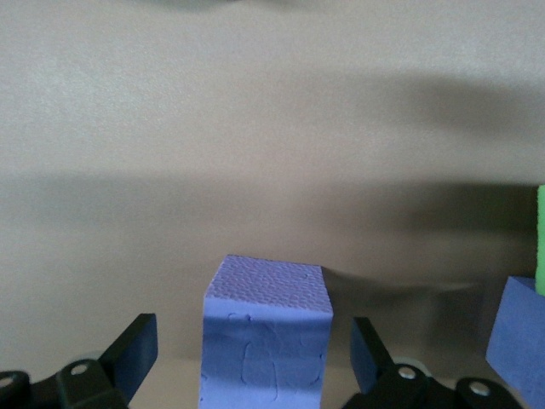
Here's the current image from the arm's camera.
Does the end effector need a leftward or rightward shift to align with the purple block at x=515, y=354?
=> right
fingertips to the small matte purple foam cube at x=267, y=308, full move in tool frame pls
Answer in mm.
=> 7 mm right, 19 mm up, 16 mm back
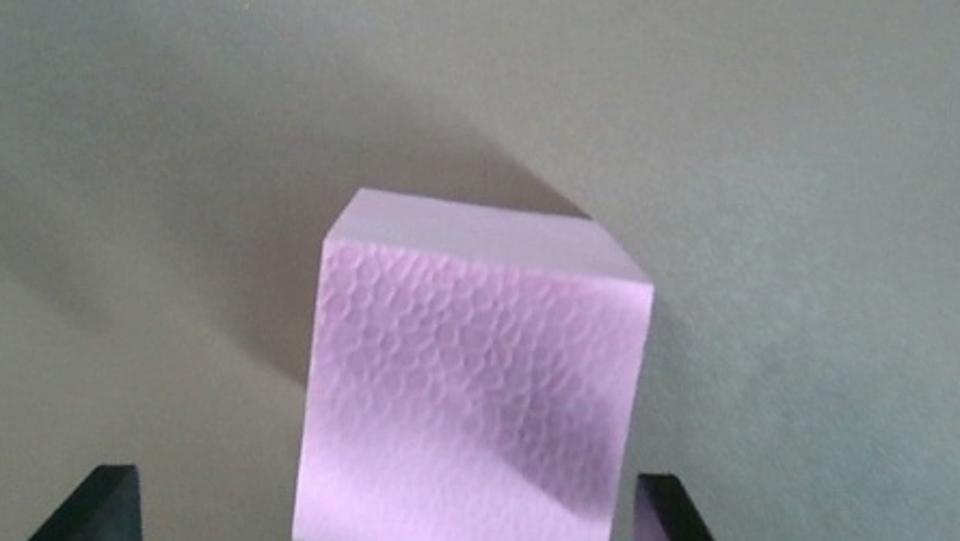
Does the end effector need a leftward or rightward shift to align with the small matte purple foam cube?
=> right
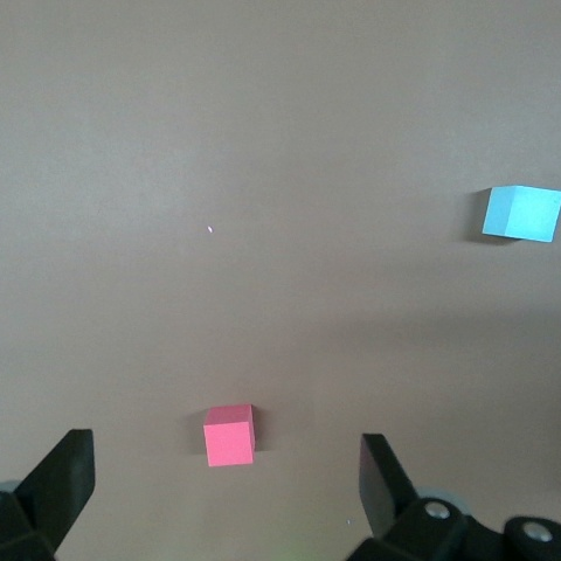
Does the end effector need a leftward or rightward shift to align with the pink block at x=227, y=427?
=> left
